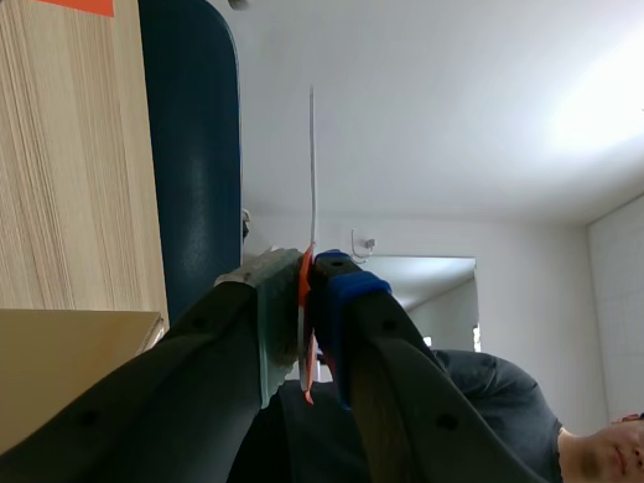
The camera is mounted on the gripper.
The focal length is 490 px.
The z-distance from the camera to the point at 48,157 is 0.313 m.
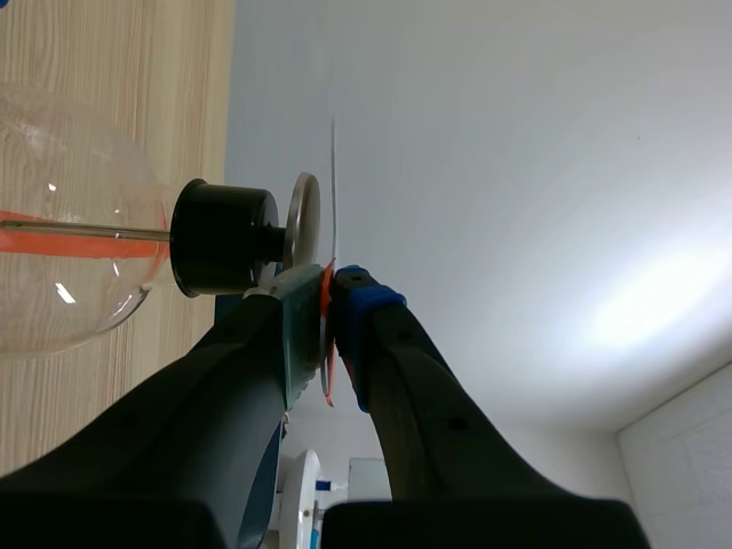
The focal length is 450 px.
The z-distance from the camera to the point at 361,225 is 1.365 m.
